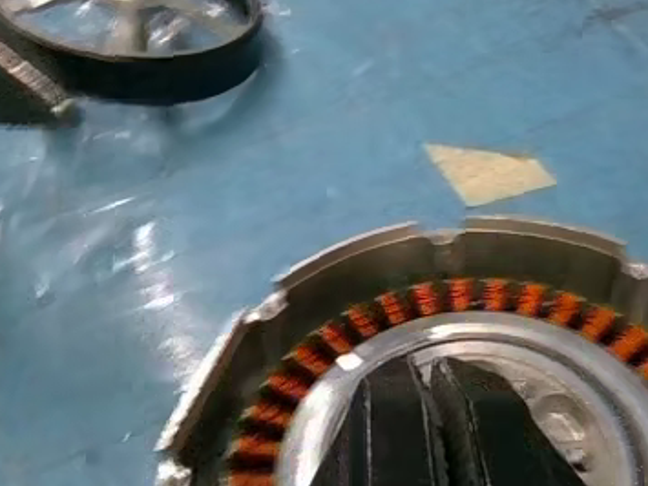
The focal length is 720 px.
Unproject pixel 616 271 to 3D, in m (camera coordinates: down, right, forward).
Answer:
(0.005, 0.050, 0.122)

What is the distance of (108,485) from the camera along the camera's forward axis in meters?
0.14

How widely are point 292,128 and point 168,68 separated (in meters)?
0.04

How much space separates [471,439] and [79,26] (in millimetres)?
183

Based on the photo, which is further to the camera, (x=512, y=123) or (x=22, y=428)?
(x=512, y=123)

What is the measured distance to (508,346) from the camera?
0.12 meters

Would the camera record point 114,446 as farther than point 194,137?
No

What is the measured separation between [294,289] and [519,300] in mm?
39

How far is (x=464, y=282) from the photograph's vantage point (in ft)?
0.42

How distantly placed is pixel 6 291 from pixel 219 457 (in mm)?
99

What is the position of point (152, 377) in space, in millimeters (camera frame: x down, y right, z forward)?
(30, -38, 157)

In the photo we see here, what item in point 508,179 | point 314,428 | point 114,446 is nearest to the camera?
point 314,428

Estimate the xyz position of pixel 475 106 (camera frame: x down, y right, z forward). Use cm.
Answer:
(-3.9, 4.4, 21.2)

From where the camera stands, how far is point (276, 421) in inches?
4.23

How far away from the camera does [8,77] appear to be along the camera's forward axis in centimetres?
12.6

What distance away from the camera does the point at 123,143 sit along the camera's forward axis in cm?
22.0

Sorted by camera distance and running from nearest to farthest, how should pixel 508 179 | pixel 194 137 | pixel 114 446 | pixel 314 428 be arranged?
pixel 314 428 < pixel 114 446 < pixel 508 179 < pixel 194 137

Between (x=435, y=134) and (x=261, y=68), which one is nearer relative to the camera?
(x=435, y=134)

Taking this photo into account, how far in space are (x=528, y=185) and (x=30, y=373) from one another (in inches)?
5.08

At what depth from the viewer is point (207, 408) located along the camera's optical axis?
0.358 feet

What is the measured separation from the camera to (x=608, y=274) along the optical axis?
12.3 centimetres

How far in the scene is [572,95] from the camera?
0.691ft

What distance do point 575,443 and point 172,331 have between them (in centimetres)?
9.6
